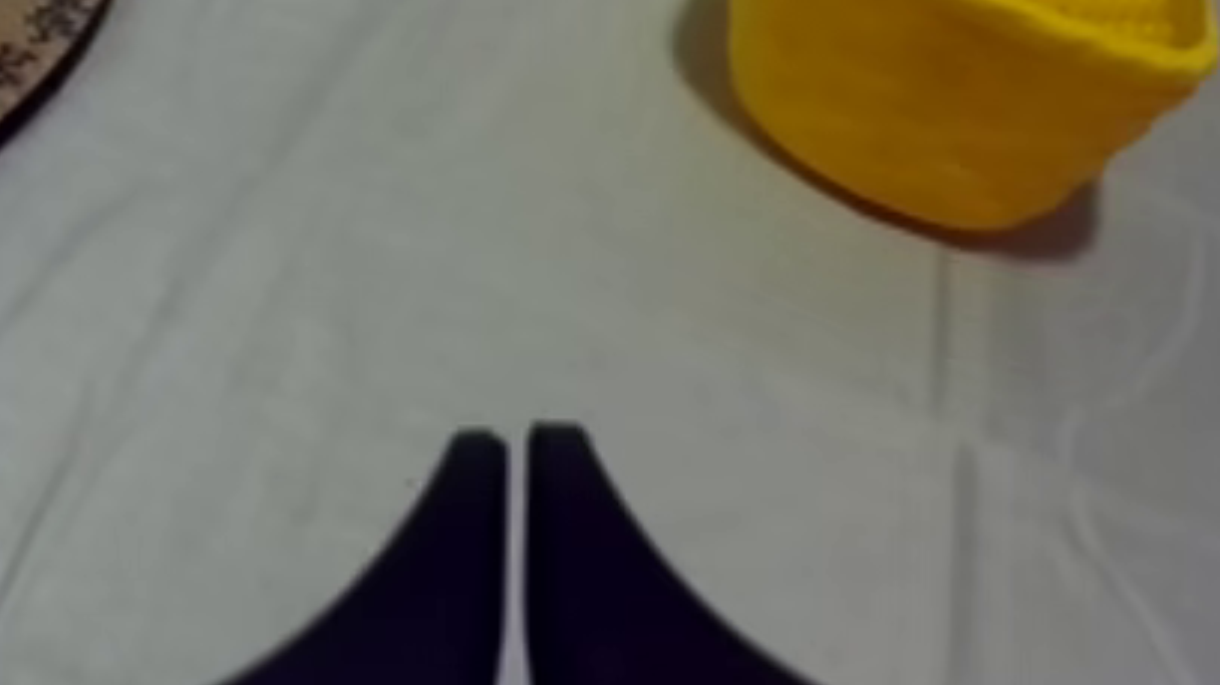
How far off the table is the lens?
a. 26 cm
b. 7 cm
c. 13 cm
a
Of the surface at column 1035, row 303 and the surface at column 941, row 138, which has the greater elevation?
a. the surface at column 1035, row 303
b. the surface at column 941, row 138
b
